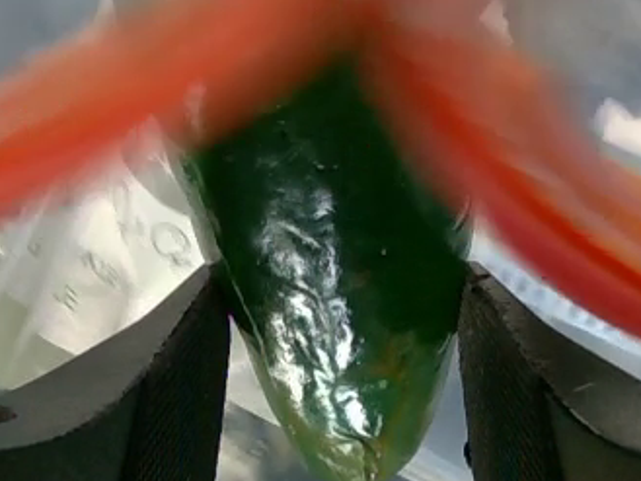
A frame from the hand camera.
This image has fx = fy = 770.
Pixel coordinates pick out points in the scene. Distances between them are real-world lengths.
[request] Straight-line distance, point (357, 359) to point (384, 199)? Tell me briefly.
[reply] Best guess: 3.0 centimeters.
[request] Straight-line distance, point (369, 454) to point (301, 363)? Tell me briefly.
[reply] Best guess: 2.5 centimeters.
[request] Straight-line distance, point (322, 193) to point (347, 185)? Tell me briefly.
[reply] Best guess: 0.4 centimeters.
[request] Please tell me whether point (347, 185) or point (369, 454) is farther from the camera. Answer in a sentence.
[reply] Point (369, 454) is deeper.
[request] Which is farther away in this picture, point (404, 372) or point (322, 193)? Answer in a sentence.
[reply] That would be point (404, 372).
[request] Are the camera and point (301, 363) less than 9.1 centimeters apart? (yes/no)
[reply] No.
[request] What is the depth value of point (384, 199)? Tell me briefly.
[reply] Depth: 11.2 centimeters.
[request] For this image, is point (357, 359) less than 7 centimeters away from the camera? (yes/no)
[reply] No.
